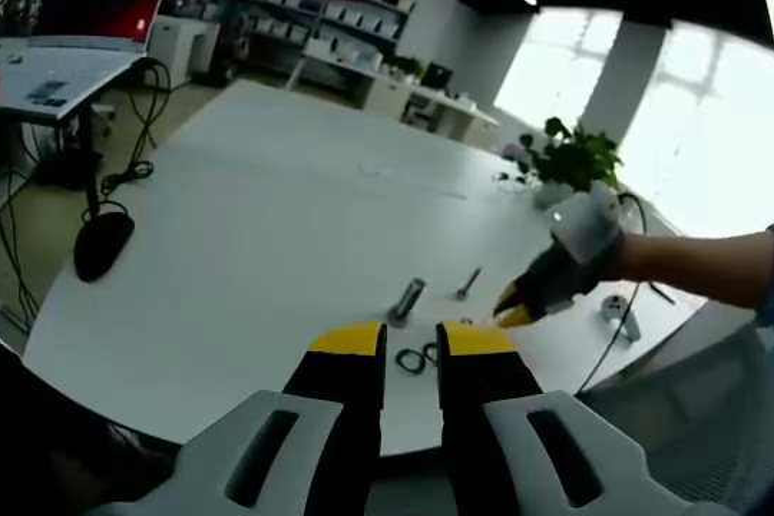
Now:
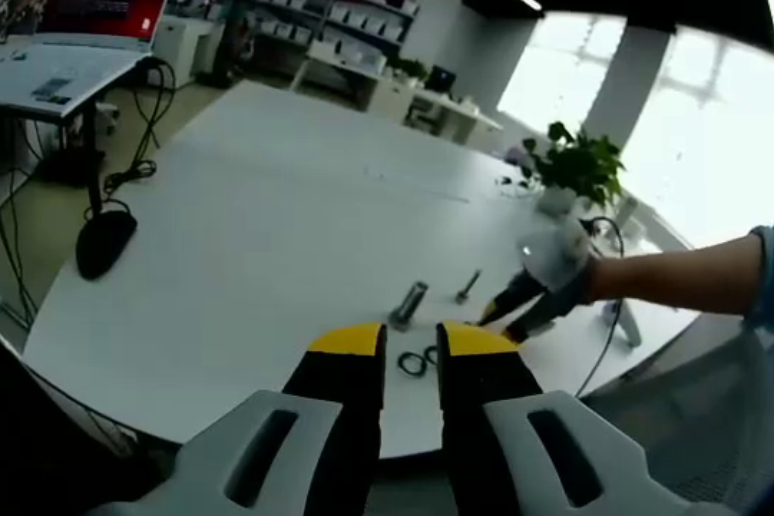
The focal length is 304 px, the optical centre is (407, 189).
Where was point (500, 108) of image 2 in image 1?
[497, 104]
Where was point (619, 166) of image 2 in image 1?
[617, 162]
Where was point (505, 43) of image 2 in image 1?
[501, 39]
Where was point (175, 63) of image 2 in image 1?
[171, 64]
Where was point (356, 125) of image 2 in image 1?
[352, 123]
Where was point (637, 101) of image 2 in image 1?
[633, 96]
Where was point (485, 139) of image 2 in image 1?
[481, 136]
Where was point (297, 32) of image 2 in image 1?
[293, 30]
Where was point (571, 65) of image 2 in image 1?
[567, 60]
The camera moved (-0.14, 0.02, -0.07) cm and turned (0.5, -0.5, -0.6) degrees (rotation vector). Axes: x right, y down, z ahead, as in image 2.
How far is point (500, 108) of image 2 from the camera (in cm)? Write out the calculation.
In image 1: (497, 104)
Lens distortion: small
Without the rotation = (497, 104) rotated by (-0.5, 0.5, 0.6) degrees = (501, 108)
Disparity in x = 501 - 500 = 1 px, too small to triangulate
Estimated depth ≈ 451.9 cm
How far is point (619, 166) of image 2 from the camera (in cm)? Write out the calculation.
In image 1: (617, 162)
Lens distortion: too large to triangulate
Estimated depth ≈ 92.3 cm
